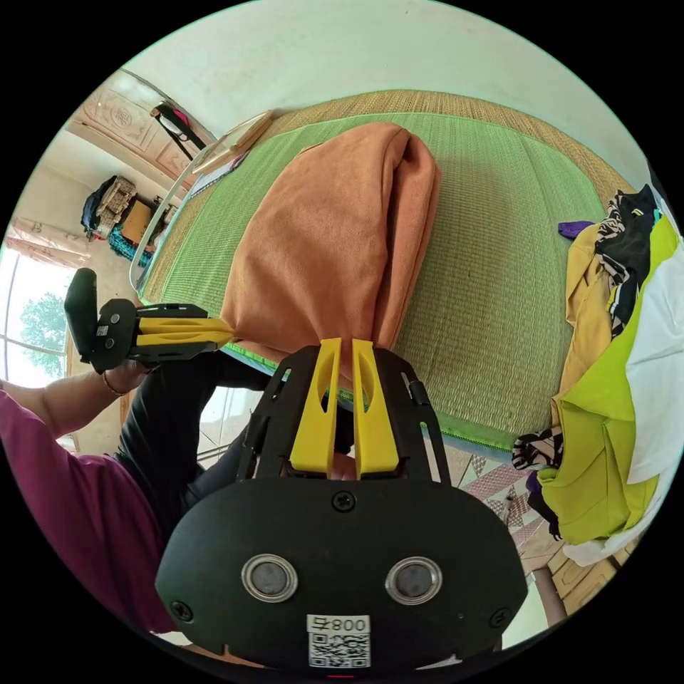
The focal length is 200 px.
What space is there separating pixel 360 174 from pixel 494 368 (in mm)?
310

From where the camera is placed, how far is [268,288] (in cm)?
22.9

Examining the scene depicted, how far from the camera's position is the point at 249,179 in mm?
471

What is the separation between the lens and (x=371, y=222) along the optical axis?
8.09 inches

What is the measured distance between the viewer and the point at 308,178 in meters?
0.253

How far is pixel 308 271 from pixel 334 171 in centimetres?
18.7

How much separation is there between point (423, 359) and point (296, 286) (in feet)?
0.582

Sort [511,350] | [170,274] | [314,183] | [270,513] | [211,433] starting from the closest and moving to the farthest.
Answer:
[270,513], [511,350], [314,183], [170,274], [211,433]

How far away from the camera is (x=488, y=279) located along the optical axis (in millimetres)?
224

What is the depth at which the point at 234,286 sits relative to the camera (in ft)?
0.810

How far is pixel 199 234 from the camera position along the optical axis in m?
0.504

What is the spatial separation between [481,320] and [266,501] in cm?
27.8

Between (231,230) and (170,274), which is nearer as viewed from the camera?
(231,230)

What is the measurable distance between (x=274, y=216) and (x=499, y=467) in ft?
3.598

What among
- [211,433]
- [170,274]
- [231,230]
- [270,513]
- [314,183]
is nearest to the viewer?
[270,513]

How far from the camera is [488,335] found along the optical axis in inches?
8.47

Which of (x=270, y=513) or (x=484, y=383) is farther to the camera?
(x=484, y=383)

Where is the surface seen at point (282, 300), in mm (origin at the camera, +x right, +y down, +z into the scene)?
(-73, -56, 226)

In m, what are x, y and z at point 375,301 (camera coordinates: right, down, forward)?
(0.035, -0.051, 0.212)

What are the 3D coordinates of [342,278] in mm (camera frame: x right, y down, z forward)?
(-2, -78, 217)

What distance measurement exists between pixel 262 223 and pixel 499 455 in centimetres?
46.4

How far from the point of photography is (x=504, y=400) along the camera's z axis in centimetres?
19.4

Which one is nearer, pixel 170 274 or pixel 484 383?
pixel 484 383
